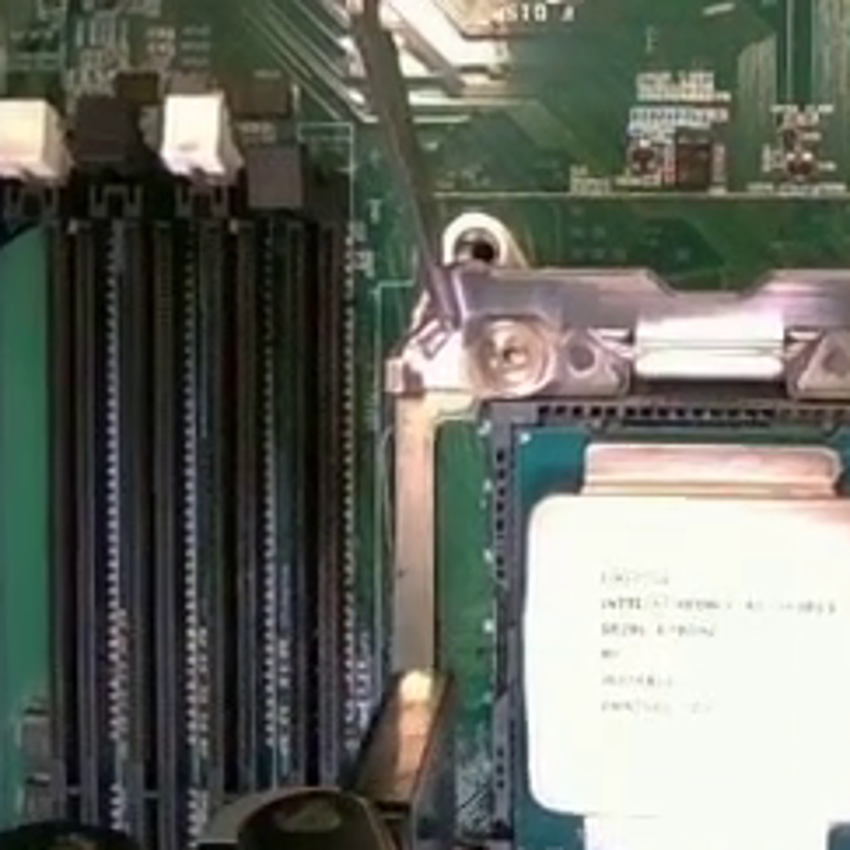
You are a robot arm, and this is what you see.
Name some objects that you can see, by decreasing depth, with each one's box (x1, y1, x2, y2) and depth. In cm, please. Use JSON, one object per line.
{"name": "black memory slot", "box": [45, 224, 112, 822], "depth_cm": 17.1}
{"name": "black memory slot", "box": [182, 220, 245, 847], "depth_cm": 17.0}
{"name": "black memory slot", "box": [98, 224, 150, 833], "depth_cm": 17.0}
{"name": "black memory slot", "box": [259, 220, 315, 784], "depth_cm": 16.9}
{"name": "black memory slot", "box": [217, 224, 276, 791], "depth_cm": 16.8}
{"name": "black memory slot", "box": [304, 227, 360, 784], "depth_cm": 16.7}

